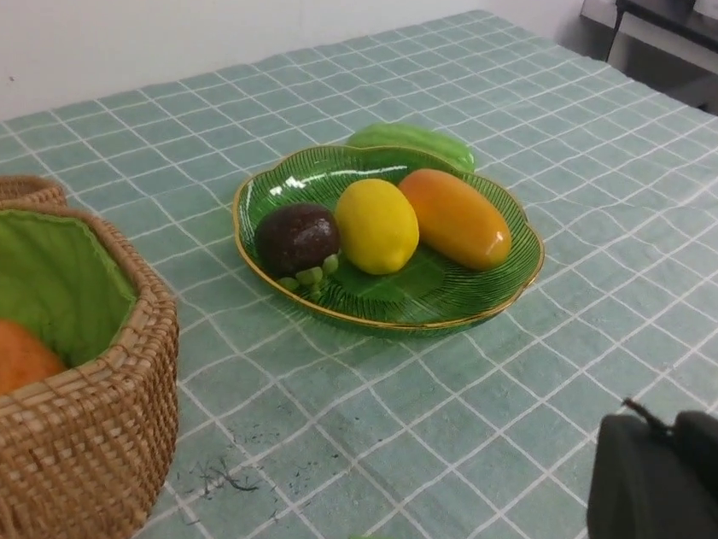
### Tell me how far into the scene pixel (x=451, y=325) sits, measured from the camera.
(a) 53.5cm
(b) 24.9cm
a

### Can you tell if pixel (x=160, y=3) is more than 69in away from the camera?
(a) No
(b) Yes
a

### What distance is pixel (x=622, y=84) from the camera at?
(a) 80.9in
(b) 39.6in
b

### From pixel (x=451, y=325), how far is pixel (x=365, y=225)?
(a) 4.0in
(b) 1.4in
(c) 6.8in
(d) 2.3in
a

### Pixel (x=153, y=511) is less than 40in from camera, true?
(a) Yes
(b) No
a

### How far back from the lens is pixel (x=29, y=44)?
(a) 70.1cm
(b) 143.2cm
a

